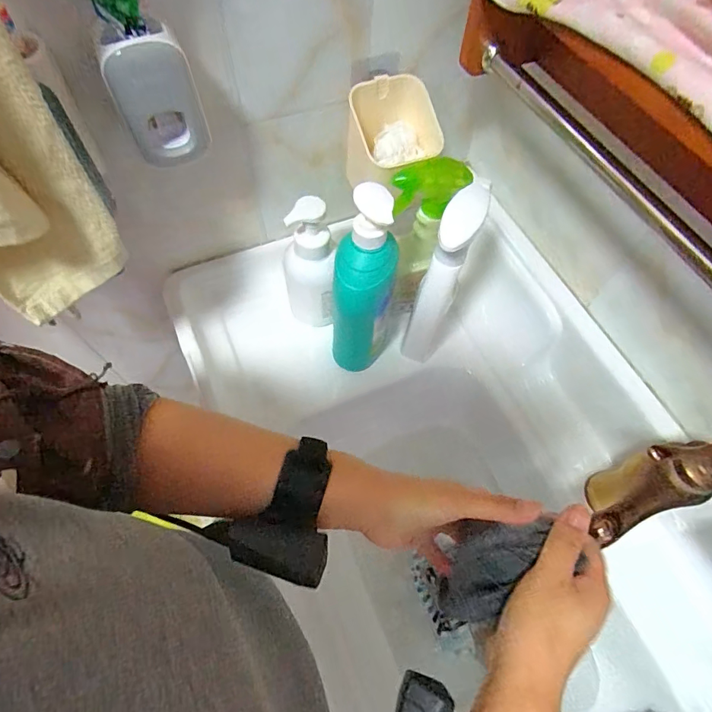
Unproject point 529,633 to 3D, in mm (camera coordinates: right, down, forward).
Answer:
(110, 176, 283)

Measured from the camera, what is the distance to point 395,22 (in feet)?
1.58

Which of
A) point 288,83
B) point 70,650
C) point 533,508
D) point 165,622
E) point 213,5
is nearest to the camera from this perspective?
point 70,650

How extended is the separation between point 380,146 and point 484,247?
0.669ft

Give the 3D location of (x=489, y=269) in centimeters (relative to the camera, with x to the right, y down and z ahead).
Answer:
(19.0, -12.4, 63.5)

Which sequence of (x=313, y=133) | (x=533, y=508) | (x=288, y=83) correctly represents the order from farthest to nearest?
(x=313, y=133), (x=288, y=83), (x=533, y=508)

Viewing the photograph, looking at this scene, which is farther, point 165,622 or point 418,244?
point 418,244

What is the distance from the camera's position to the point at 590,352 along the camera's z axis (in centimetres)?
57.2

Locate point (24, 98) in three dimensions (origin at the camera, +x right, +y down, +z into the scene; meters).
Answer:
(-0.221, -0.171, 0.297)

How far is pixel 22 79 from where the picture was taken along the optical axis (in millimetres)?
290

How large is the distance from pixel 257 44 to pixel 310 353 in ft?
1.25

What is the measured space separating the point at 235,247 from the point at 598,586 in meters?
0.58

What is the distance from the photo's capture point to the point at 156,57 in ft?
1.18

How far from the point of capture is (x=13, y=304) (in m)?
0.38

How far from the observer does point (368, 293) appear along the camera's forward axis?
486 millimetres

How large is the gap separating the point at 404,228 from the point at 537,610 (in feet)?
1.53

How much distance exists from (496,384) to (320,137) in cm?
40.4

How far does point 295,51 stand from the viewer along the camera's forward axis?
1.556 ft

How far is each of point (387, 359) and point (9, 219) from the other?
459 millimetres

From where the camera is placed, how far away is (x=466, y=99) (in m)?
0.59

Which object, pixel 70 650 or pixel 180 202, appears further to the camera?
pixel 180 202

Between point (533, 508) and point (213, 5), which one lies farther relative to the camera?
point (213, 5)

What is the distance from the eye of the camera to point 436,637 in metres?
0.57
